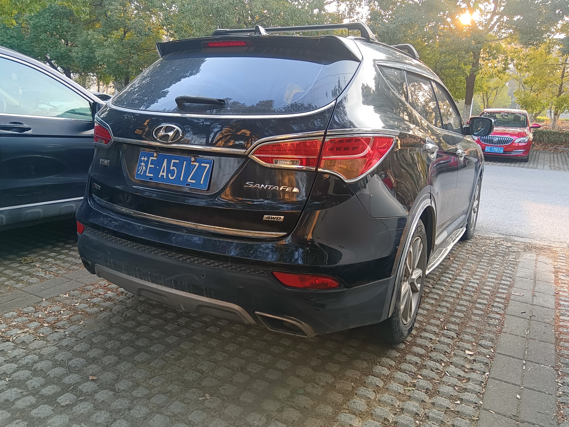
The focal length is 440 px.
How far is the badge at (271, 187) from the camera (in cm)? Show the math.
Endpoints: (244, 184), (299, 190)
Real size ≈ 22.1 cm
Apparent size = √((299 − 244)² + (190 − 184)²) = 55 px
Distance from the camera = focal length × real size ÷ apparent size = 440 × 22.1 ÷ 55 = 176.8 cm
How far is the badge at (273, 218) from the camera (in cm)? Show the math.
Endpoints: (263, 217), (283, 218)
Real size ≈ 8.1 cm
Apparent size = √((283 − 263)² + (218 − 217)²) = 20 px
Distance from the camera = focal length × real size ÷ apparent size = 440 × 8.1 ÷ 20 = 178.2 cm
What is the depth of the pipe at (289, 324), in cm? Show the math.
Endpoints: (254, 312), (316, 334)
Real size ≈ 27.0 cm
Apparent size = √((316 − 254)² + (334 − 312)²) = 66 px
Distance from the camera = focal length × real size ÷ apparent size = 440 × 27.0 ÷ 66 = 180.0 cm
